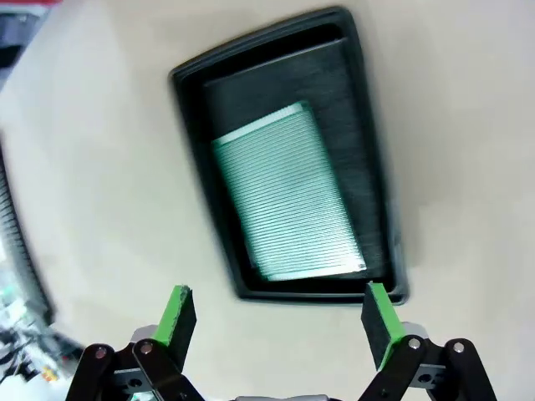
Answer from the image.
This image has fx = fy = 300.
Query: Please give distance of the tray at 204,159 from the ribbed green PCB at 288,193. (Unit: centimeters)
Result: 6.8 centimeters.
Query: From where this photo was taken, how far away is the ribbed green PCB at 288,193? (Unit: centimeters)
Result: 21.1 centimeters.
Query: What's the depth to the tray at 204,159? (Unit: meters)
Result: 0.219 meters.
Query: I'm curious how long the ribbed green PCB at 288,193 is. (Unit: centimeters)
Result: 12.1 centimeters.
